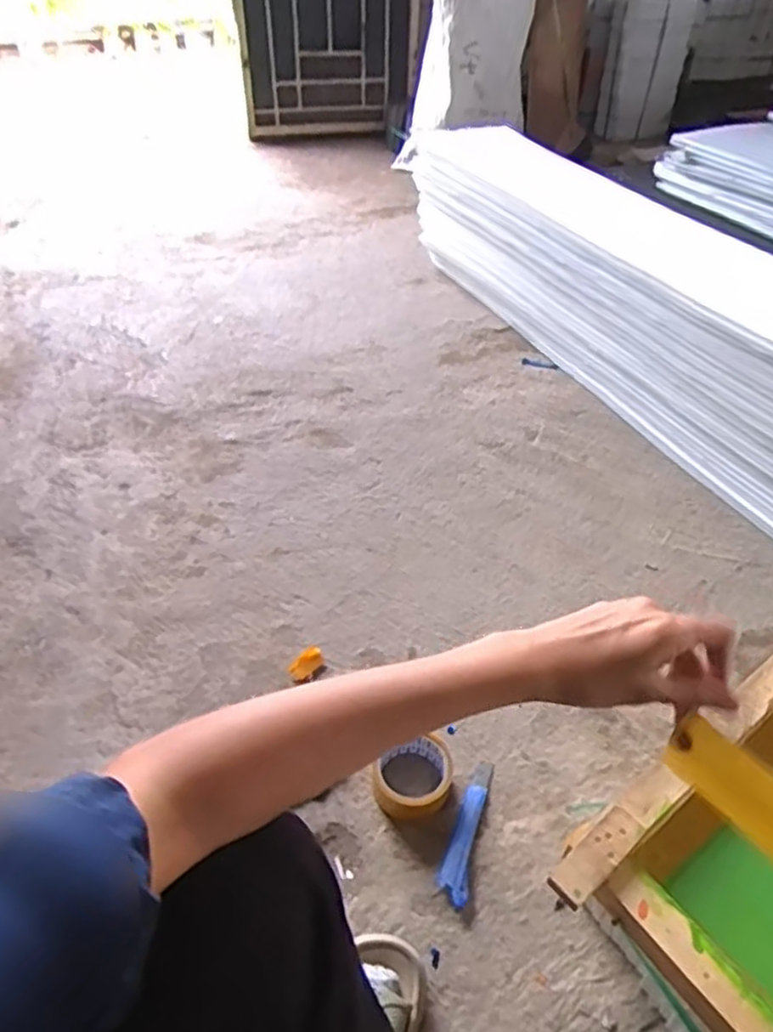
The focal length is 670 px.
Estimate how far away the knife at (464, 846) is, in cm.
75.1
